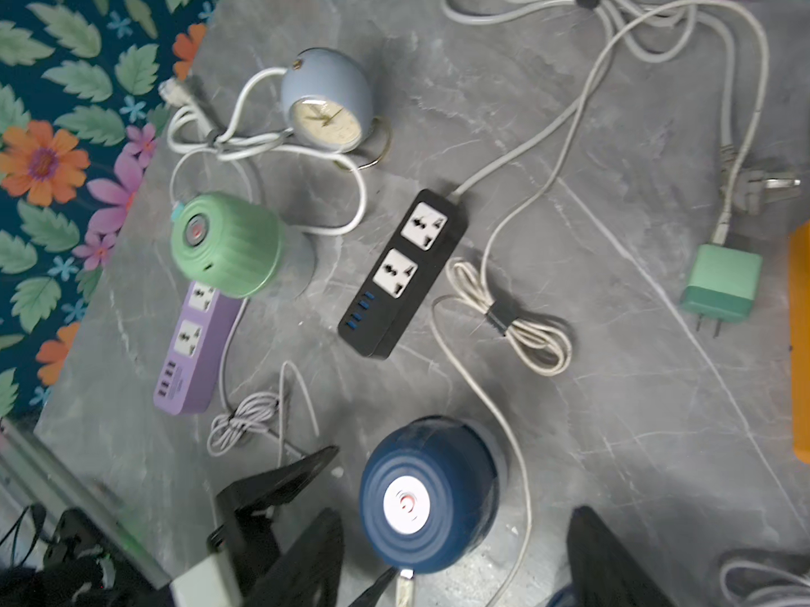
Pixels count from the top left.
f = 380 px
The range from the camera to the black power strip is 14.0 in.
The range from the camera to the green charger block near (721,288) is 10.7 in.
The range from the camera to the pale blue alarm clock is 14.0 in.
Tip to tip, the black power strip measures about 6.2 in.
